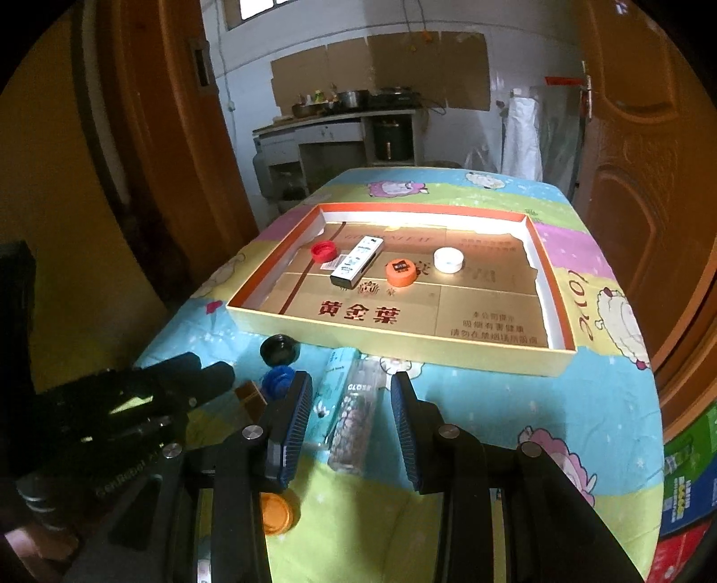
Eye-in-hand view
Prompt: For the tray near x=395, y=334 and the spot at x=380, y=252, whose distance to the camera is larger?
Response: the spot at x=380, y=252

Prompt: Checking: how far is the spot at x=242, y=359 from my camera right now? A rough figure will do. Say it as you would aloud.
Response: twenty-three centimetres

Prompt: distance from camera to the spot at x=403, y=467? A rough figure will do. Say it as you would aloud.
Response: fifteen centimetres

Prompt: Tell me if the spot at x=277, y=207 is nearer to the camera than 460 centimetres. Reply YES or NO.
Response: YES

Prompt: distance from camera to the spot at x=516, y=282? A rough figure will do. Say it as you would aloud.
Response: twenty-five centimetres

